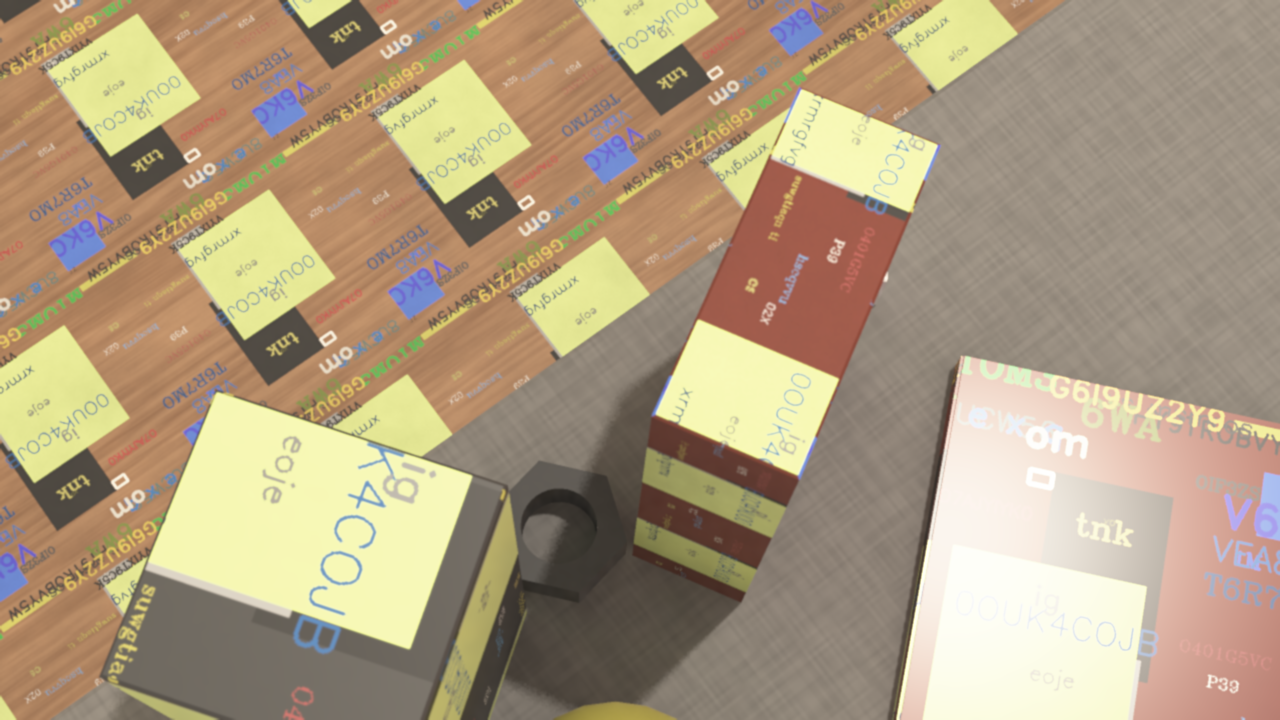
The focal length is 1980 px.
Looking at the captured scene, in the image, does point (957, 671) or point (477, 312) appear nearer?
point (957, 671)

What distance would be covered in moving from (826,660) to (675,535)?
82 mm

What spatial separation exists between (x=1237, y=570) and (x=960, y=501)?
91 millimetres

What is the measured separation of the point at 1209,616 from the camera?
0.633 m

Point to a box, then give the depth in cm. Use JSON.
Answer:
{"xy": [774, 340], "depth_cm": 48.2}

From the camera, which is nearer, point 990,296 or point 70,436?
point 990,296

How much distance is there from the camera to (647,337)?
0.666 m

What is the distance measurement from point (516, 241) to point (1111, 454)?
2.684 ft

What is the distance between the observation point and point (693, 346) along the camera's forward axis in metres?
0.481

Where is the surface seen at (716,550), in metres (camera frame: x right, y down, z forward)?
(0.023, 0.056, 0.584)

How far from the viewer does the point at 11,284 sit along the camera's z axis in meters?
1.399

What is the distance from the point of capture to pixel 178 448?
4.492 feet

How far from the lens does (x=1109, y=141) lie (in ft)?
2.270

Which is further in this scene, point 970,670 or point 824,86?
point 824,86

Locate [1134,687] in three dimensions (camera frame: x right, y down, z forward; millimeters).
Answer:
(156, 103, 626)

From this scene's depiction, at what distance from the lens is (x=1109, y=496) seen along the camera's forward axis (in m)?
0.643

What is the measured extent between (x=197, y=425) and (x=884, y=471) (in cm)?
81.7

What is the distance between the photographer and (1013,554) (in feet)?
2.089
